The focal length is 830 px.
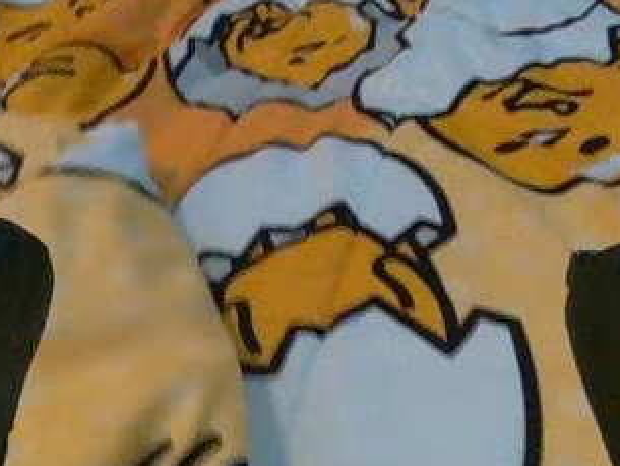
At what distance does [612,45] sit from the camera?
19.21 inches

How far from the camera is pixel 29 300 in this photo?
0.096 meters

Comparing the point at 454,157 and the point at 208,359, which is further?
the point at 454,157

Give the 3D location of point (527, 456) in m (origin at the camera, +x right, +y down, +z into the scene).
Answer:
(0.070, 0.072, 0.275)

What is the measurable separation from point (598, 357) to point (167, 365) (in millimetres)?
199

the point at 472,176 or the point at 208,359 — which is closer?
the point at 208,359

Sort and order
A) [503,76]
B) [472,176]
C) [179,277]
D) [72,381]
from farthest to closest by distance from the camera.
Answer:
[503,76]
[472,176]
[179,277]
[72,381]

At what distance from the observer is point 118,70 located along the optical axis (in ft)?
1.786

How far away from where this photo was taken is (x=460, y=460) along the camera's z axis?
0.276 meters

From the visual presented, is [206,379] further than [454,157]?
No

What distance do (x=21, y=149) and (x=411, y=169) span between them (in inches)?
7.59

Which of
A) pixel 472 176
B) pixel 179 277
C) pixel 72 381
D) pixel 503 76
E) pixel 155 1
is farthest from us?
pixel 155 1

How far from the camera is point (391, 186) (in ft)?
1.302

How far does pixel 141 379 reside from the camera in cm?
27.1

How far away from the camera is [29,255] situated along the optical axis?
0.096 meters

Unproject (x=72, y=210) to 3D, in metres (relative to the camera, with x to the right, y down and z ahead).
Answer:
(-0.096, -0.009, 0.329)

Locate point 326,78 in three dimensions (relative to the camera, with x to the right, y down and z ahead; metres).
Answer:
(0.010, -0.094, 0.509)

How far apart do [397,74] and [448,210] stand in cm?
14.4

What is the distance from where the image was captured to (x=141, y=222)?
33.8 cm

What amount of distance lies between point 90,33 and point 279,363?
341 mm

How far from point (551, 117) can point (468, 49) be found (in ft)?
0.300

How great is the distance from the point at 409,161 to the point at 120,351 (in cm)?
19.0

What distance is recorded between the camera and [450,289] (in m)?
0.339
